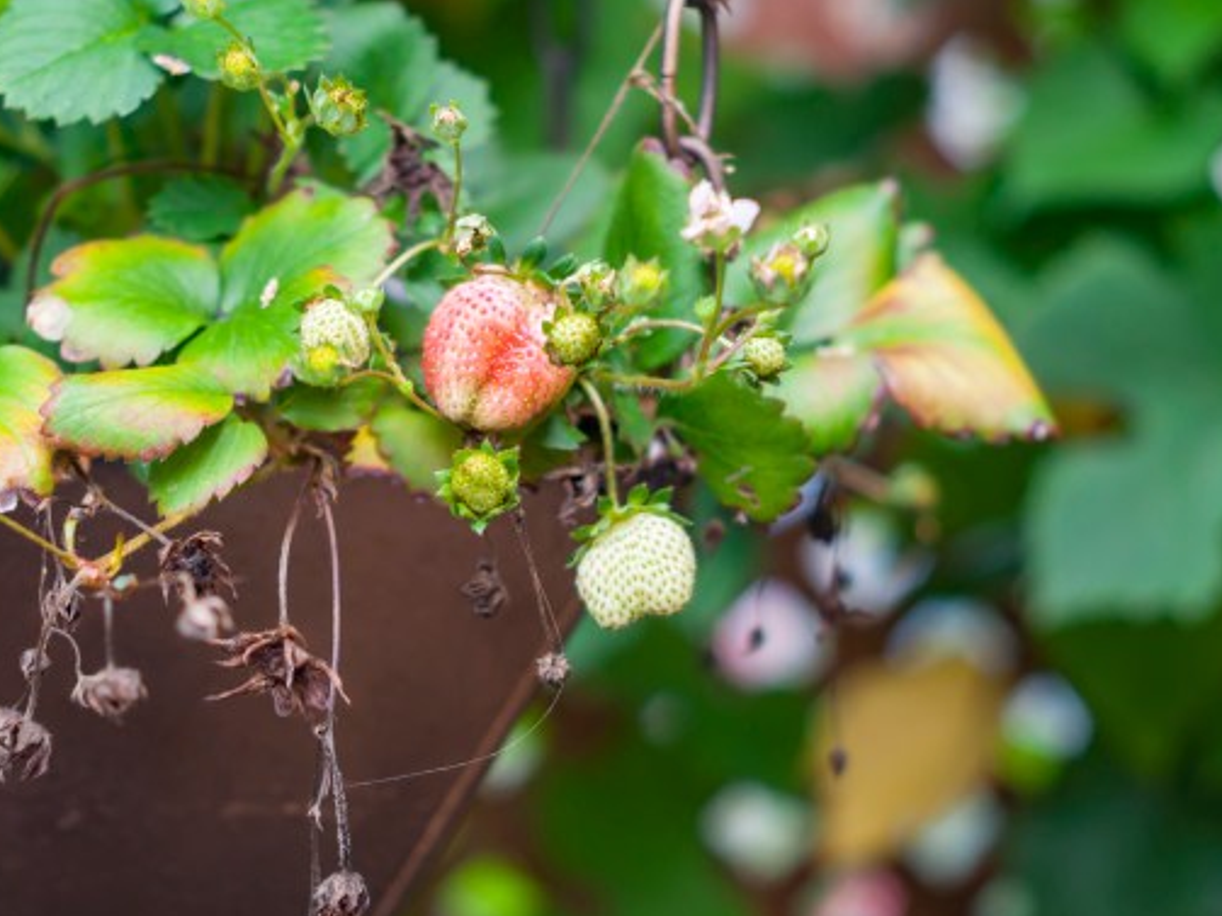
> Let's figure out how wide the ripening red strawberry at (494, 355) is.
2.3 cm.
